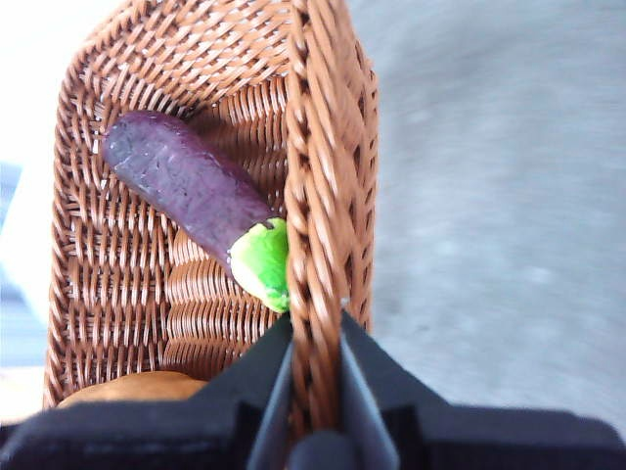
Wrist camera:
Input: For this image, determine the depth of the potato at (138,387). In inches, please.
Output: It's 8.5 inches away.
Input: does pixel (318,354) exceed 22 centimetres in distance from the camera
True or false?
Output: false
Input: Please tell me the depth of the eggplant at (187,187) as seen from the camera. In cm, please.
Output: 19.9 centimetres, roughly.
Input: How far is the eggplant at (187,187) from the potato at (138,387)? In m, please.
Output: 0.102 metres or so.
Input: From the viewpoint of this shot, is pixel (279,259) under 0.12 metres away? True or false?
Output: false
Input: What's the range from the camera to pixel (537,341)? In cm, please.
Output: Depth: 27.1 centimetres.
